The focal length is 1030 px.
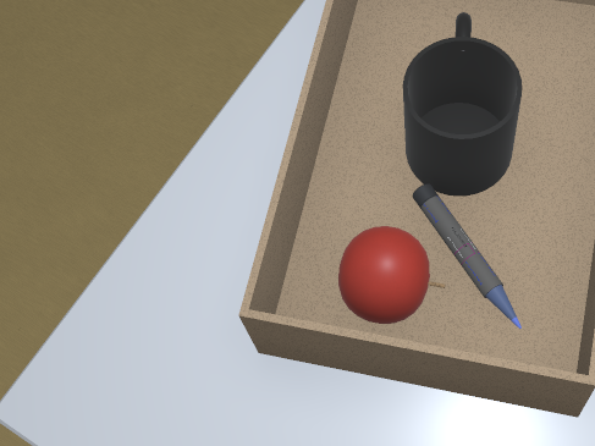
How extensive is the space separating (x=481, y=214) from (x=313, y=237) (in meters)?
0.112

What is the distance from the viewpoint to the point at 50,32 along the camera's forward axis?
152.4cm

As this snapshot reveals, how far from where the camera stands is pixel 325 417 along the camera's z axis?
2.074ft

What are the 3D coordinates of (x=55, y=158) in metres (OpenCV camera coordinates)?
(-0.334, -0.090, 1.437)

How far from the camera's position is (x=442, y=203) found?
0.663 metres

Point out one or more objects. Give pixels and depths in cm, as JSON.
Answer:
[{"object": "mug", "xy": [461, 103], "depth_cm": 70.0}, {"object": "marker", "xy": [463, 249], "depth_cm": 64.6}]

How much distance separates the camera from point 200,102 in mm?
1446

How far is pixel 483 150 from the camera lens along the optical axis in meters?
0.621

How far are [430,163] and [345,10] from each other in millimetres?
135

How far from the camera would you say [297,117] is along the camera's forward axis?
2.073 ft

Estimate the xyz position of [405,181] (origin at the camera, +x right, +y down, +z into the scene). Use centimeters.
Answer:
(7.2, -2.8, 68.6)

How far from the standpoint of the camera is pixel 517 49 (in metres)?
0.716

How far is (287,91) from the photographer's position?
728 mm
